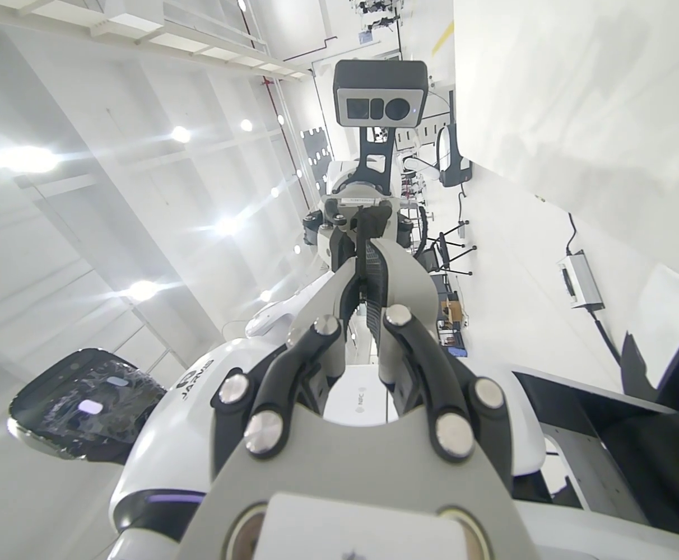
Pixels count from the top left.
Operator: Is distance camera to the surface at (x=228, y=106) smaller than 360cm? Answer in JSON.
Robot: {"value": false}
Operator: Estimate how far from the lens the surface at (x=333, y=23) is. Measure in cm. Roughly is fine. Answer in JSON.
Robot: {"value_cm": 511}
Operator: How far into the scene is the surface at (x=196, y=89), counting from the camera (cm)? Roughly is fine. Answer in JSON.
Robot: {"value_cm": 468}
Operator: depth from camera for the surface at (x=387, y=246)
Measure in cm. Roughly is fine. Answer in JSON.
Robot: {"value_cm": 11}
Operator: How far off is the surface at (x=329, y=148) from whoever took this picture (cm)? Roughly is fine. Answer in JSON.
Robot: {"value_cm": 663}
Operator: How far is the surface at (x=333, y=23) to the surface at (x=196, y=89) (cm)? Roughly is fine. Answer in JSON.
Robot: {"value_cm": 336}
Operator: What's the as-the-crow-flies distance from the surface at (x=228, y=106) to the surface at (x=387, y=246) (cm)? Roughly is fine. Answer in JSON.
Robot: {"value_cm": 669}
